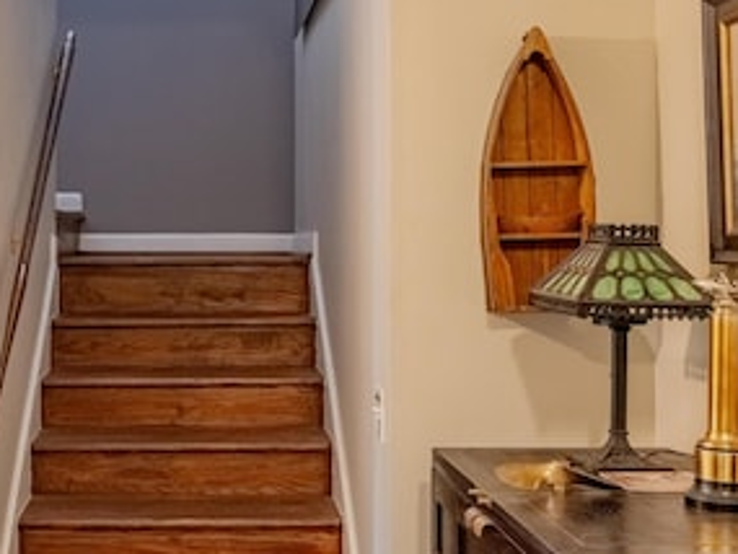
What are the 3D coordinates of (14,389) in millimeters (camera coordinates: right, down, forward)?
(-1063, 340, 3313)

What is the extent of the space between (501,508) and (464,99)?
3.40ft

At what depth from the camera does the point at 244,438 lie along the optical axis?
373cm

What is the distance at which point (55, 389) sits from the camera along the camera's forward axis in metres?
3.77

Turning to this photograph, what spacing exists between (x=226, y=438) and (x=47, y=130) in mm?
1183

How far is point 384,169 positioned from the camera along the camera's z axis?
8.77ft

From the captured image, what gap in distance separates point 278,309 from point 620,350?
2.29 meters

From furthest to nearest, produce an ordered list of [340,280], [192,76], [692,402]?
1. [192,76]
2. [340,280]
3. [692,402]

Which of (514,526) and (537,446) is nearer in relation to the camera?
(514,526)

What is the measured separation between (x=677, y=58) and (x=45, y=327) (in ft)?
7.72

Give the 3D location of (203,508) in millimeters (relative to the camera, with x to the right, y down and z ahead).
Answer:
(-511, 715, 3479)

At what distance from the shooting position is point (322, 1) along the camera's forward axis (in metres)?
4.04

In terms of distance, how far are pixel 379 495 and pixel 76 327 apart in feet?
5.65

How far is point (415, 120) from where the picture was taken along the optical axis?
2.63m

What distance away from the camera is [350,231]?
330 cm

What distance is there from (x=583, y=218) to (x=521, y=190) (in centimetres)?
15

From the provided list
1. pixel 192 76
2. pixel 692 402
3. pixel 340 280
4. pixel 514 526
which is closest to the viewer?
pixel 514 526

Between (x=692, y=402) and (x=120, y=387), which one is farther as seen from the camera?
(x=120, y=387)

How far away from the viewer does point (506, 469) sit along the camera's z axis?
2314 mm

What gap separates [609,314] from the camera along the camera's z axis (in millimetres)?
2209

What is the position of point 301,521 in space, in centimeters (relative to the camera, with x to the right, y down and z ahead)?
(-20, 73, 339)

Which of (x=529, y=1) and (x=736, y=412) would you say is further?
(x=529, y=1)

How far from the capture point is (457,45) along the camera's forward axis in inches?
104
